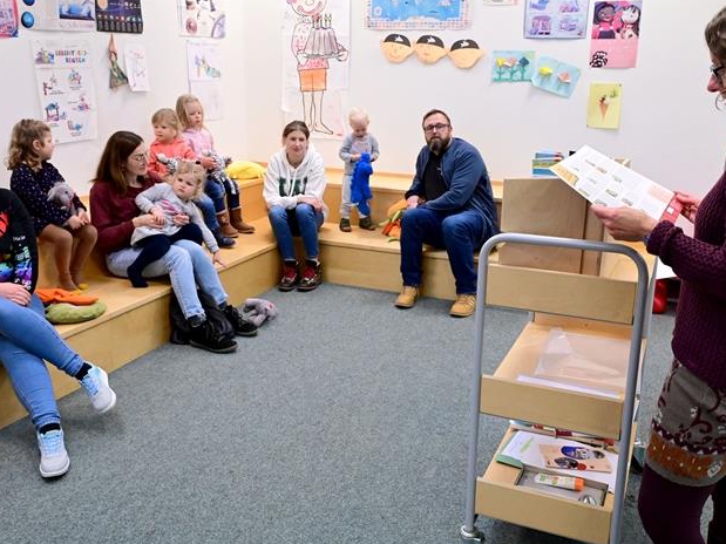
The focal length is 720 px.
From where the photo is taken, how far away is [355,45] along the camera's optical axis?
185 inches

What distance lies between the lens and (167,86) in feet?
14.2

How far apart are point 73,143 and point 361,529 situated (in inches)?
104

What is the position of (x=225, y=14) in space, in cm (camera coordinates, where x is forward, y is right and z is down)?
(481, -91, -171)

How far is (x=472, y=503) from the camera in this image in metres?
1.82

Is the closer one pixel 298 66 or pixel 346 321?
pixel 346 321

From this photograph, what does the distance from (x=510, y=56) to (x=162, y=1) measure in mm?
2076

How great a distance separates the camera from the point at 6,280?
2.62 metres

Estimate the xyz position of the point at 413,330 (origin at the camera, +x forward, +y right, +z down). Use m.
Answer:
(3.54, 0.25, 0.28)

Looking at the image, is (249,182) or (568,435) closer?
(568,435)

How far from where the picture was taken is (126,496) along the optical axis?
7.13 feet

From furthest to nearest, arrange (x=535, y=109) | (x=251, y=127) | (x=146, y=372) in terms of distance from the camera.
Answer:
(x=251, y=127) > (x=535, y=109) > (x=146, y=372)

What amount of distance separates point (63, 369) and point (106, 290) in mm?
798

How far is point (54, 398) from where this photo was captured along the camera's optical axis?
2.60 metres

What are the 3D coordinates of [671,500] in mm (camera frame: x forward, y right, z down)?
(1311, 564, 417)

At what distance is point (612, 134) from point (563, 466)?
2.79 m

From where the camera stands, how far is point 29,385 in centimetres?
245

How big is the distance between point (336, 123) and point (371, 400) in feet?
8.57

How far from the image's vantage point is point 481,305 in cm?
168

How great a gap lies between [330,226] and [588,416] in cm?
308

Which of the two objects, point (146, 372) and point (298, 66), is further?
point (298, 66)

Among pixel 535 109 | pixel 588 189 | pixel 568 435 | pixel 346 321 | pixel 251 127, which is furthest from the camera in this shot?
pixel 251 127

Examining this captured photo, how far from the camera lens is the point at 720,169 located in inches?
159
